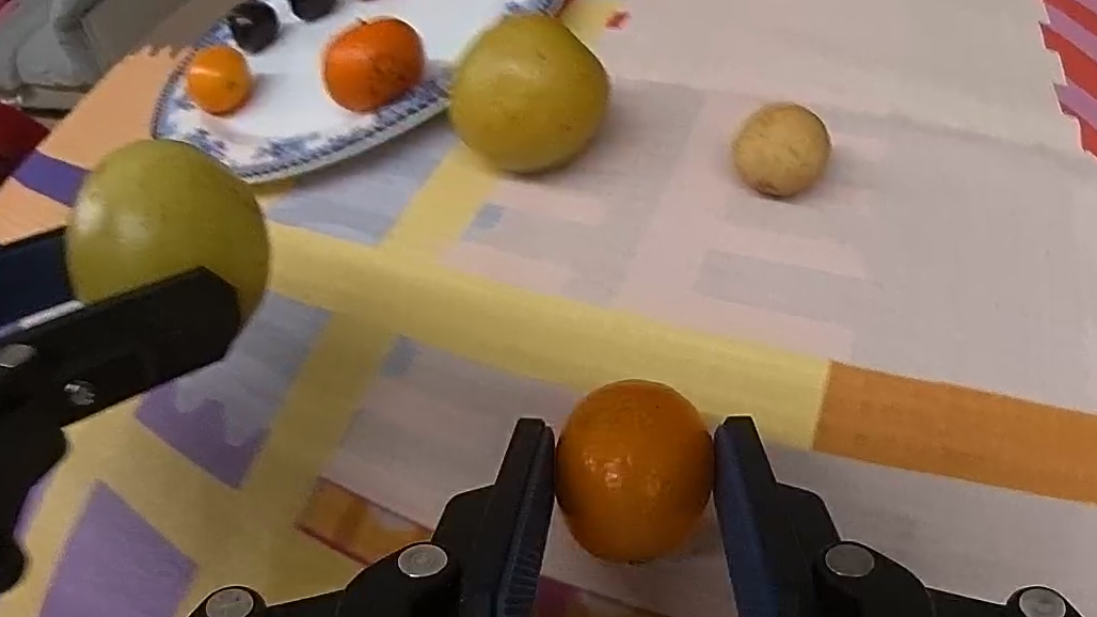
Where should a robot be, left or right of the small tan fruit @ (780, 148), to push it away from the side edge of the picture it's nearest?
right
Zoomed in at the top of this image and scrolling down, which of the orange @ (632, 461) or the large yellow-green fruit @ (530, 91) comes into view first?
the large yellow-green fruit
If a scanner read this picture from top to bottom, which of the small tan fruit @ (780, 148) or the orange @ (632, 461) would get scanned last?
the orange
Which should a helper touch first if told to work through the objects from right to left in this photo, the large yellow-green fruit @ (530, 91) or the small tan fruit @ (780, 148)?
the small tan fruit
